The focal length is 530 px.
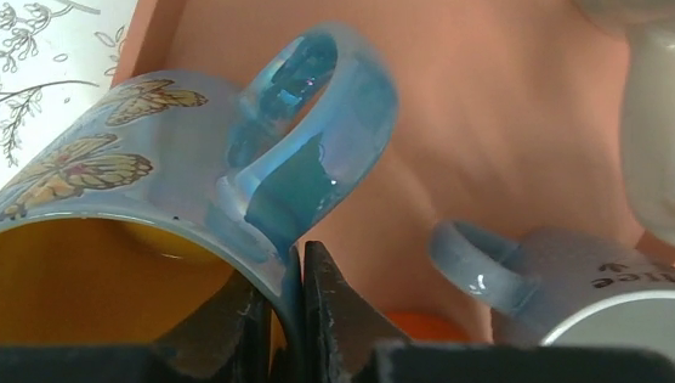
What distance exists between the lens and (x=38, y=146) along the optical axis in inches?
9.59

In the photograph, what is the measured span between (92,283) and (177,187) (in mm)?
67

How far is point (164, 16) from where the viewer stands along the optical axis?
200 mm

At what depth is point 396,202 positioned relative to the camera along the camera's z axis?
0.227 meters

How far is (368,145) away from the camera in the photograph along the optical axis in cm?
11.4

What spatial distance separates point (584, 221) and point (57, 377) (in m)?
0.228

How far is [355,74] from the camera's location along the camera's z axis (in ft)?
0.378

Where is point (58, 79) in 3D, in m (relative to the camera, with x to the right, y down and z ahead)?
(-0.131, -0.053, 0.235)

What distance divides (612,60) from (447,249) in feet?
0.359

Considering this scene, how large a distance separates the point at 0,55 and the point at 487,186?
0.230 metres

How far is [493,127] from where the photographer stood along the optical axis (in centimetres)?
21.8

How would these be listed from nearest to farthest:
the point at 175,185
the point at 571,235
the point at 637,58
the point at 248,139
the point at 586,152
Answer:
the point at 175,185
the point at 248,139
the point at 637,58
the point at 571,235
the point at 586,152

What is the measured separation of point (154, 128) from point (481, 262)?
3.93 inches

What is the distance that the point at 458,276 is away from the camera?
161mm

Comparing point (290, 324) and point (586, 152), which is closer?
point (290, 324)

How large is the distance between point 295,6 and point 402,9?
0.042m

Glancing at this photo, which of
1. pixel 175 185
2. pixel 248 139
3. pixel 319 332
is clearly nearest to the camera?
pixel 319 332

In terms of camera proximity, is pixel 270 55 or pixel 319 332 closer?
pixel 319 332

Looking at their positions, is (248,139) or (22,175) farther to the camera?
(248,139)

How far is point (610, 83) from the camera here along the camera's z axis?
21.2 centimetres

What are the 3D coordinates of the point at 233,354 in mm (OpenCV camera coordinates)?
(-14, 22, 70)

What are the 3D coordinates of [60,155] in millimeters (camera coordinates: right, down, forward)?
(-62, -8, 112)

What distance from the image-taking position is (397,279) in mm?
235
